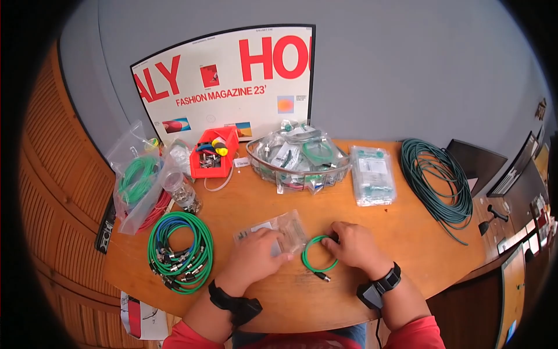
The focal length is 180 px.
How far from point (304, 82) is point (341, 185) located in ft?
1.057

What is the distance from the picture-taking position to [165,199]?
0.440 metres

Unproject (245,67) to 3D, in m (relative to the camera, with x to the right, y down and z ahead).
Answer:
(-0.127, -0.301, 0.420)

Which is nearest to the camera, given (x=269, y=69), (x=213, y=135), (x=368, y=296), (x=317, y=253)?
(x=368, y=296)

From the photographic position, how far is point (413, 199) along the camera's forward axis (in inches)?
19.02

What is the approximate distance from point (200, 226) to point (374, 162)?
0.549m

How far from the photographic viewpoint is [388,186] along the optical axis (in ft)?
1.585

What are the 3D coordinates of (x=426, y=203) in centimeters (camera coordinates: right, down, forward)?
(44.4, 9.1, 45.7)

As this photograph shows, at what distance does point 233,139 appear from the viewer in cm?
54.1

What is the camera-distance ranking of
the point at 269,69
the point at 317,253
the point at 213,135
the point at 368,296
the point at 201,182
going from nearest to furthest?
the point at 368,296
the point at 317,253
the point at 269,69
the point at 201,182
the point at 213,135

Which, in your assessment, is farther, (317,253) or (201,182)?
(201,182)

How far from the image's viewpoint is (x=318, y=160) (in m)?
0.444

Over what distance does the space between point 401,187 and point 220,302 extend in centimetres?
59.7

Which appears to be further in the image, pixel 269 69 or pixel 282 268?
pixel 269 69

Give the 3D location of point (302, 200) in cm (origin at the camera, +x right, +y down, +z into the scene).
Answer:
(3.0, 6.8, 49.0)

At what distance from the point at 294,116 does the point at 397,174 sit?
408 mm

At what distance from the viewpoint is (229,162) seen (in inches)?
20.09

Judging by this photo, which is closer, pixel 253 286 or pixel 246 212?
pixel 253 286

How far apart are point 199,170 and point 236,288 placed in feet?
1.184

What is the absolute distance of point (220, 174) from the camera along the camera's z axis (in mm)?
477

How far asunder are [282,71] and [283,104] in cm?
11.2

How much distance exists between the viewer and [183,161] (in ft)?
1.664

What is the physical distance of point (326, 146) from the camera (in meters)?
0.511
